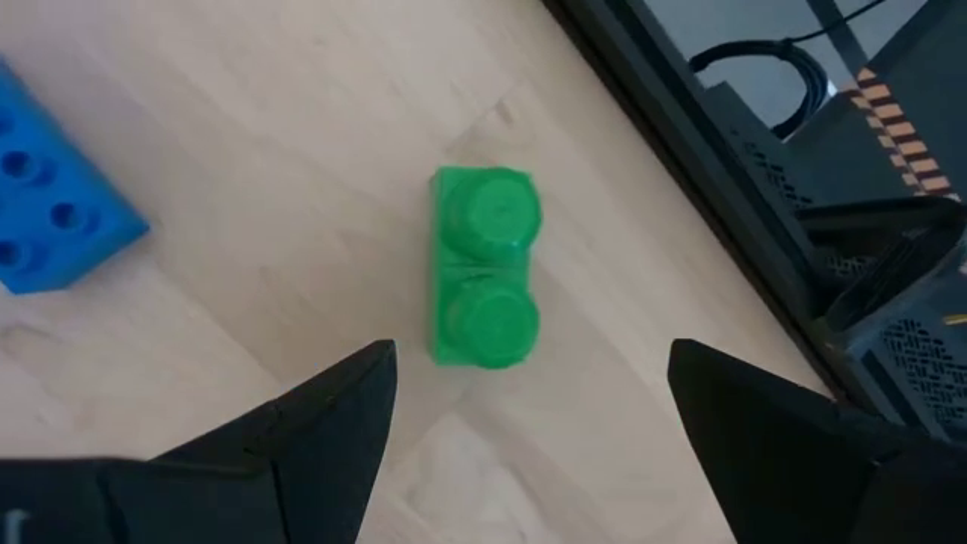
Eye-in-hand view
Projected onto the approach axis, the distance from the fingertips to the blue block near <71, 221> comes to 2.9 centimetres.
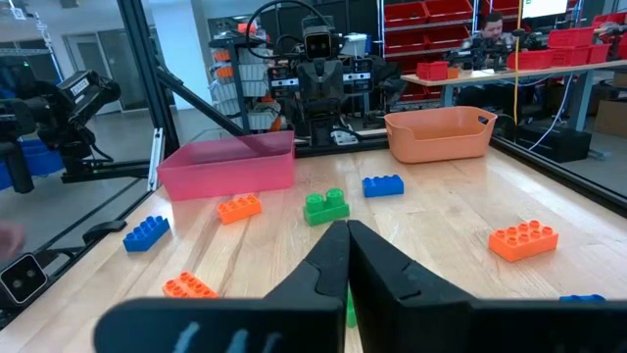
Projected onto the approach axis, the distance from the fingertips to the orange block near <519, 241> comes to 19.5 centimetres.
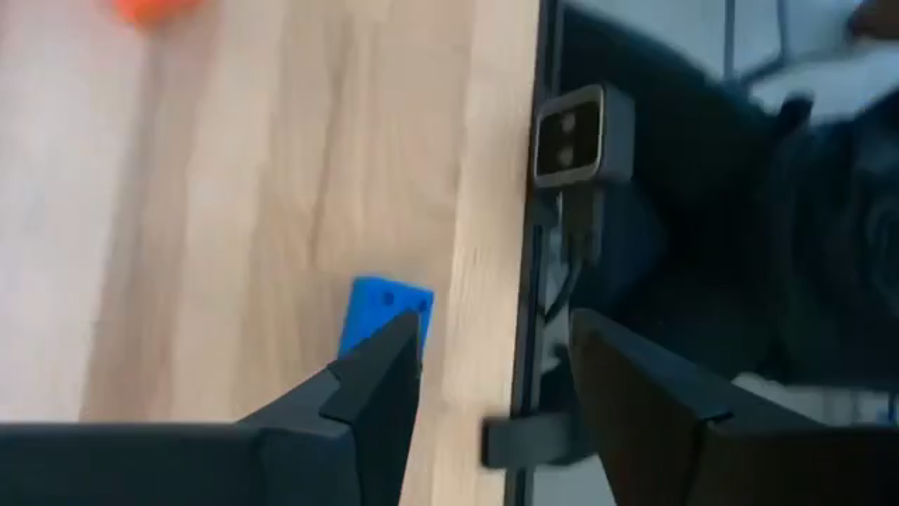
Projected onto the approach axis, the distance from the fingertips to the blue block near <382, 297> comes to 8.3 centimetres.
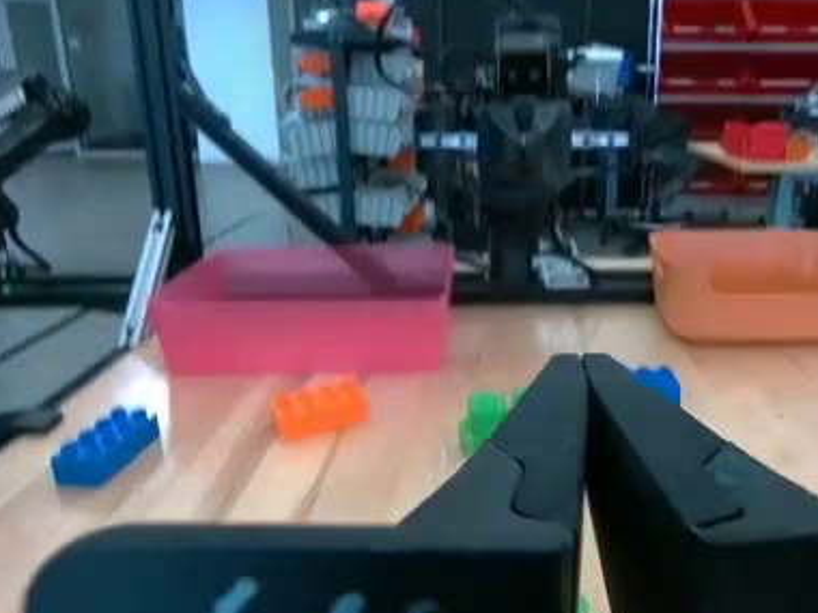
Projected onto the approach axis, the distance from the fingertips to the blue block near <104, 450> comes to 26.2 centimetres.
